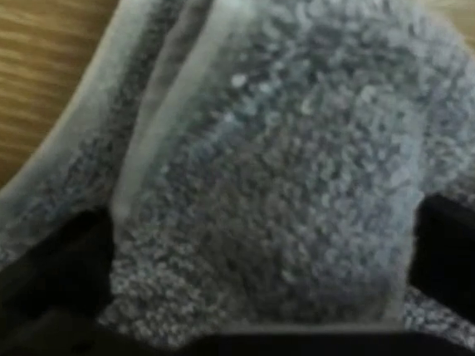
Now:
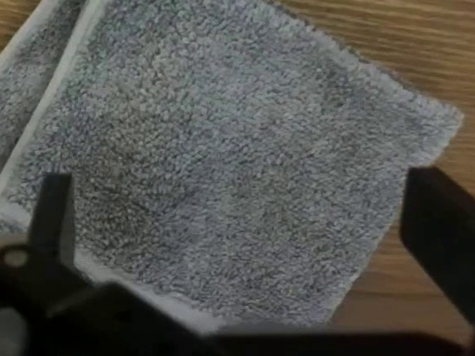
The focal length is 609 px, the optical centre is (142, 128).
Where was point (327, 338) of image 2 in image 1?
on the gripper
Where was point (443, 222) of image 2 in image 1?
on the gripper
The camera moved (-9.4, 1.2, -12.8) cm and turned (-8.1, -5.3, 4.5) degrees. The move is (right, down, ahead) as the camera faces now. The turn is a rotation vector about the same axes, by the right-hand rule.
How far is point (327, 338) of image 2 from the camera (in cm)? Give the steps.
Match in image 1: it moves with the camera, so can't triangulate
Estimated depth ≈ 9.4 cm
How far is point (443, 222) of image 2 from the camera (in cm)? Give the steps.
Match in image 1: it moves with the camera, so can't triangulate
Estimated depth ≈ 14.1 cm
